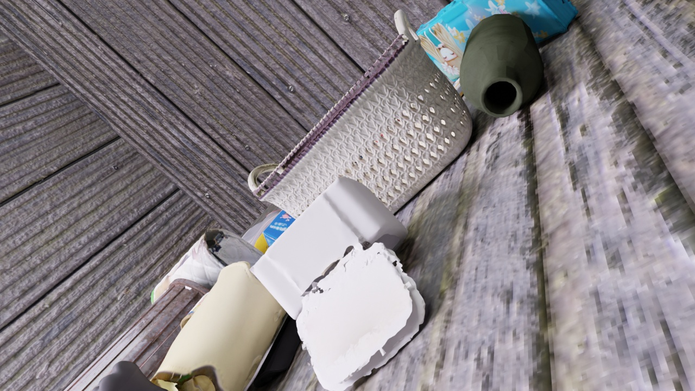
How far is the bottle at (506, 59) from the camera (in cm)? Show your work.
Edges: (501, 14), (501, 117)
Real span ≈ 9.6 cm
Span in pixels = 117 − 14 = 103 px
Focal length ≈ 500 px
Depth = focal length × real span / span in pixels = 500 × 9.6 / 103 = 46.6 cm
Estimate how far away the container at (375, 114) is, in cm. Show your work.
Edges: (414, 31), (261, 200)
Real span ≈ 25.6 cm
Span in pixels = √((414 − 261)² + (200 − 31)²) = 228 px
Depth = focal length × real span / span in pixels = 500 × 25.6 / 228 = 56.1 cm
